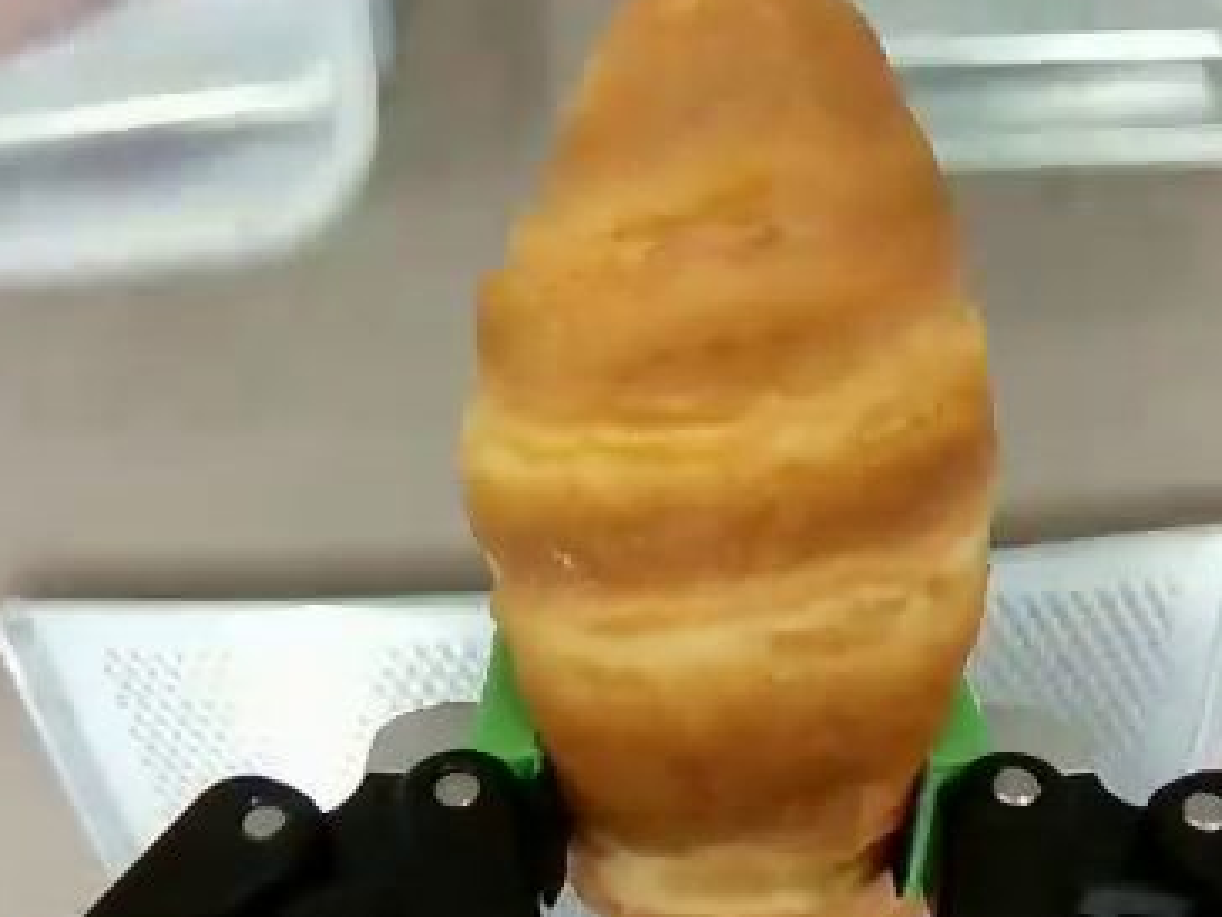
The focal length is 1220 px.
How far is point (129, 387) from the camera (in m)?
0.315
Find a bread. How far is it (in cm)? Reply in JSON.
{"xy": [730, 421], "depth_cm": 10.3}
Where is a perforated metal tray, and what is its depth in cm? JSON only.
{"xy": [1116, 639], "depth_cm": 37.1}
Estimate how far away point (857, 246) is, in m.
0.105
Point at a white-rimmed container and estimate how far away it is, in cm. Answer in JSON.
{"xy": [193, 125], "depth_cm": 27.7}
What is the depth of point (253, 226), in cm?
23.4
